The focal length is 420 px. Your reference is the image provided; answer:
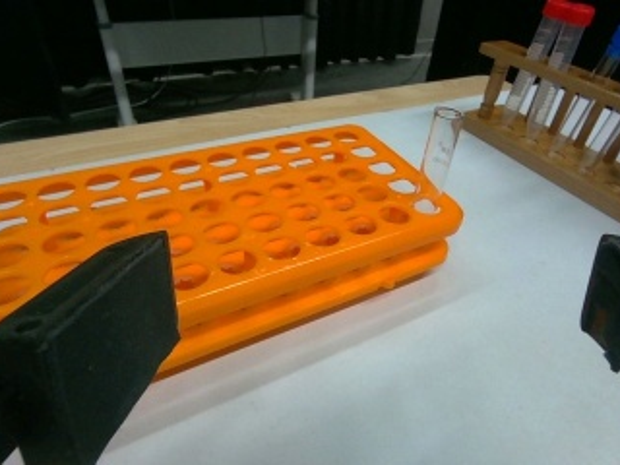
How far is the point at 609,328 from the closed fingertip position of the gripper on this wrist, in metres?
0.055

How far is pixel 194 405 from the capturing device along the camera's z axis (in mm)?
193

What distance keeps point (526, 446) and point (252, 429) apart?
12.3 cm

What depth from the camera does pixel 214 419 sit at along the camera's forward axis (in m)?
0.189

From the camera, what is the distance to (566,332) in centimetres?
23.2

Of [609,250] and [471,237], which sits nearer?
[609,250]

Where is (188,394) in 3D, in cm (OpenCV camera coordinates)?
(-5.5, 7.5, 19.7)

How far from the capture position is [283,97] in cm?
201.1

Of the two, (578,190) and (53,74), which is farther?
(53,74)

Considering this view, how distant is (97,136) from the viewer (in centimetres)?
41.8

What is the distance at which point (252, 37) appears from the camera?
167.0cm

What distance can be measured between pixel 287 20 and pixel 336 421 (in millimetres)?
1761

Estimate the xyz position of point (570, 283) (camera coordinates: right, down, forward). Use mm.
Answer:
(171, 34, 263)

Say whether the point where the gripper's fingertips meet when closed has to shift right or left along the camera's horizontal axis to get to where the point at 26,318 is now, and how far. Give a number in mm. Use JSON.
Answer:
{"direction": "left", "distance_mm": 56}

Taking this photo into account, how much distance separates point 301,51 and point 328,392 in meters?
1.787

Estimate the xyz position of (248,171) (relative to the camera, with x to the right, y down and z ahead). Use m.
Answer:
(-0.036, -0.037, 0.257)

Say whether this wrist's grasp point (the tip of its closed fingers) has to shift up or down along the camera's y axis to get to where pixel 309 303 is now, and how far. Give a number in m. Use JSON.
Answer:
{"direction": "down", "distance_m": 0.028}

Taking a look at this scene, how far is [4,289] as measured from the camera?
0.595 ft

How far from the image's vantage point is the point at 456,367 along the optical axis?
213 millimetres

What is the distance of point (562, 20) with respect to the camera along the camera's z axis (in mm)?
319

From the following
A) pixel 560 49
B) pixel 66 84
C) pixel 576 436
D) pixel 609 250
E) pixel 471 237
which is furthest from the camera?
pixel 66 84

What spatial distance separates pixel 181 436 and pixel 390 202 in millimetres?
155

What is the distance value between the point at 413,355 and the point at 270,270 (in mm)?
90

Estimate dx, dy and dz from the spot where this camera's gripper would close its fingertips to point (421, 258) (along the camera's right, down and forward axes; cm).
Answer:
(4.8, 0.8, 12.9)

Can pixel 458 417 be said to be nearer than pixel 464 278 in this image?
Yes

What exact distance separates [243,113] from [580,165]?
1.129 ft

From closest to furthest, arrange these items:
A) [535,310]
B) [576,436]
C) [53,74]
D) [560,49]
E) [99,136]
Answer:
1. [576,436]
2. [535,310]
3. [560,49]
4. [99,136]
5. [53,74]
